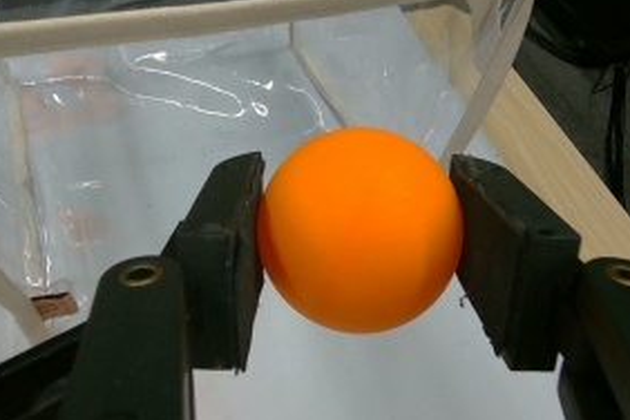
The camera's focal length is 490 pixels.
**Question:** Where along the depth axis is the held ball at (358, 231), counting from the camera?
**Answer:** About 85 mm

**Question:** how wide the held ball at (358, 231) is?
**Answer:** About 40 mm

